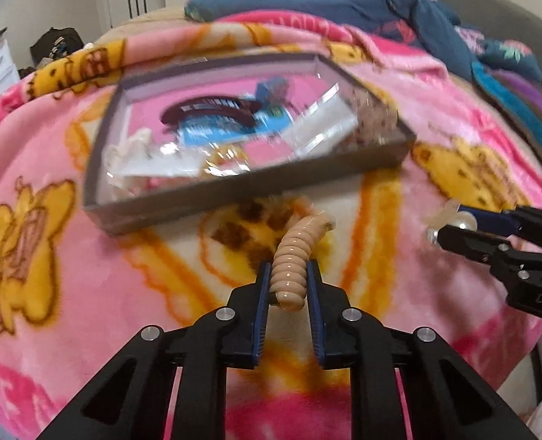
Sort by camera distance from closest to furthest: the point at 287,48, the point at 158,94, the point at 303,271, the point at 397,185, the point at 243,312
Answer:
the point at 243,312 < the point at 303,271 < the point at 397,185 < the point at 158,94 < the point at 287,48

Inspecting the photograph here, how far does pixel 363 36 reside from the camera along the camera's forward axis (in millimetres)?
390

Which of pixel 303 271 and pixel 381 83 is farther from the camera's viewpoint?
pixel 381 83

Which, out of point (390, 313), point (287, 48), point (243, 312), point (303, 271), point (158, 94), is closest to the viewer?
point (243, 312)

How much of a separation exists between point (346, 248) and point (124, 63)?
0.447 meters

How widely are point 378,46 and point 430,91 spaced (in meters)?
0.175

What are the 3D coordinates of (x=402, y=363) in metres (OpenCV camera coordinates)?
(0.041, 0.046, 0.060)

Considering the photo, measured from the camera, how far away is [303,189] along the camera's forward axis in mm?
204

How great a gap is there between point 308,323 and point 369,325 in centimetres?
8.1

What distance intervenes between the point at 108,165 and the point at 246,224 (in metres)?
0.129

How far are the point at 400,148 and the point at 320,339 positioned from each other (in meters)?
0.206

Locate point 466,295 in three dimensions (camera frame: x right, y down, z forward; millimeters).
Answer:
(161, 66, 148)

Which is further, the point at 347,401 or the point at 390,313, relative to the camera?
the point at 390,313

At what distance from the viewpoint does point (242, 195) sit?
0.185 m

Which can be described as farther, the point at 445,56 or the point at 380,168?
the point at 445,56

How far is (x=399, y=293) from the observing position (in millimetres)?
154

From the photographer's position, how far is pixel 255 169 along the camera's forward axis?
0.544ft

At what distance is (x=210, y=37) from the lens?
1.096 ft

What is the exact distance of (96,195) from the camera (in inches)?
6.34

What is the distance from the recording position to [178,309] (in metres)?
0.143

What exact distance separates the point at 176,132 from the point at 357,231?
204mm

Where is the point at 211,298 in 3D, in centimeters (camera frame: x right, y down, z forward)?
(-3.9, 5.1, 14.9)

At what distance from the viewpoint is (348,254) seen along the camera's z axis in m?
0.170
